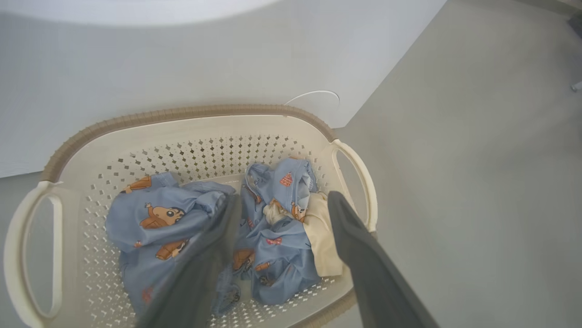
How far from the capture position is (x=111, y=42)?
162mm

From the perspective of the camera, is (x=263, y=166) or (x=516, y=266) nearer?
(x=263, y=166)

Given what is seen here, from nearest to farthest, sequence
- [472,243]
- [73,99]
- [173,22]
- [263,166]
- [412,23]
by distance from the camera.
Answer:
[173,22]
[73,99]
[412,23]
[263,166]
[472,243]

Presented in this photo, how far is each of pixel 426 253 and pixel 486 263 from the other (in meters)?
0.136

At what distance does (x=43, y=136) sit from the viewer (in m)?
0.219

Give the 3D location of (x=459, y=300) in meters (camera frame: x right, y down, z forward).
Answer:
(0.287, 0.212, 0.365)

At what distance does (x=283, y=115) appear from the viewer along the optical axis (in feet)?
0.887

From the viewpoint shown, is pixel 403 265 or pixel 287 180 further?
pixel 403 265

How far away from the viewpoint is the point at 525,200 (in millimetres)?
507

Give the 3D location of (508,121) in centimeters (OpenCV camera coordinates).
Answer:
(64.8, -16.2, 63.3)

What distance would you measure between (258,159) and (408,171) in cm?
31.6

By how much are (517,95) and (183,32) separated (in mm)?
1025

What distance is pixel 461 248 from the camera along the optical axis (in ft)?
1.346

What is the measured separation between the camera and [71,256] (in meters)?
0.182

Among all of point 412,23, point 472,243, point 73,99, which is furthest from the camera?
point 472,243

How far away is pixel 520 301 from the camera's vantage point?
1.285ft

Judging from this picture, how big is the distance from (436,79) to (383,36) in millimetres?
513

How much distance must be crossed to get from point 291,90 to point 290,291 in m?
0.238

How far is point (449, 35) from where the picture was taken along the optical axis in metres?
0.771

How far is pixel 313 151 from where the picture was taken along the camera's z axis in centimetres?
29.3

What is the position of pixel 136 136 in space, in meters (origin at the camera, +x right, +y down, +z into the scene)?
(-0.160, -0.041, 0.227)

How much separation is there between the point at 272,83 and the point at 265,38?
5.9 cm

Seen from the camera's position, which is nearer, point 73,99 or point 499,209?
point 73,99
